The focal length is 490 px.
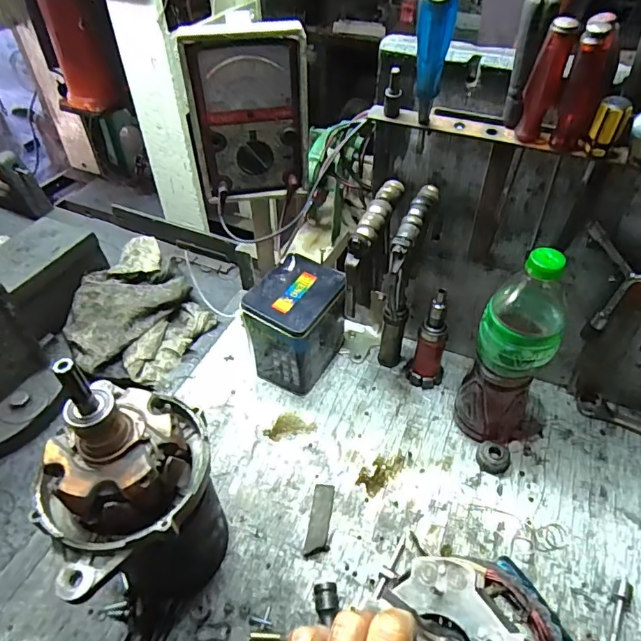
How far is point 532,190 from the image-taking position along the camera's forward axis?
49.3cm

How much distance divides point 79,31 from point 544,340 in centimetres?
111.6

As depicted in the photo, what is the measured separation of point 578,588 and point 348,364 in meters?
0.370

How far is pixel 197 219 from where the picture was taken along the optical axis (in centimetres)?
101.9

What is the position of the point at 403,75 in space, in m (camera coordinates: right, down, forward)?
(0.076, -0.224, 0.444)

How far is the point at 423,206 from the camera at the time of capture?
0.512m

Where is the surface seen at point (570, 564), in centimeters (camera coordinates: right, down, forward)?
(26.3, 25.6, 51.0)

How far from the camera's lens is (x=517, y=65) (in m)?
0.408

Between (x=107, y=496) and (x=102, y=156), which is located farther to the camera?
(x=102, y=156)

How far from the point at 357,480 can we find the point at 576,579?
0.246 metres

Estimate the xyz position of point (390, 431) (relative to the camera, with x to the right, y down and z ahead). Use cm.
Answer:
(9.1, 14.3, 62.6)

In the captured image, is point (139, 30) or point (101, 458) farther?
point (139, 30)

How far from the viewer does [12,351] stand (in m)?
0.628

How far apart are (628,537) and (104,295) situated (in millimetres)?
743

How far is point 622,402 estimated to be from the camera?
641mm

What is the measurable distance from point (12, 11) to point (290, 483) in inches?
56.34

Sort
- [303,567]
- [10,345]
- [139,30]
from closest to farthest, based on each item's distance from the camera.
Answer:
[303,567]
[10,345]
[139,30]

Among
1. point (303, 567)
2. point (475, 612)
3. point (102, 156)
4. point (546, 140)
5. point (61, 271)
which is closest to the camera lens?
point (475, 612)

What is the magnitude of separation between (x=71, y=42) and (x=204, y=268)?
61.8 centimetres

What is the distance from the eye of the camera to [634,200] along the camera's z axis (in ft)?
1.507

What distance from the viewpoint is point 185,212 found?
1020 millimetres

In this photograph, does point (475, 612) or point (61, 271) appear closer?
point (475, 612)

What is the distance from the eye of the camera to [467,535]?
533 millimetres
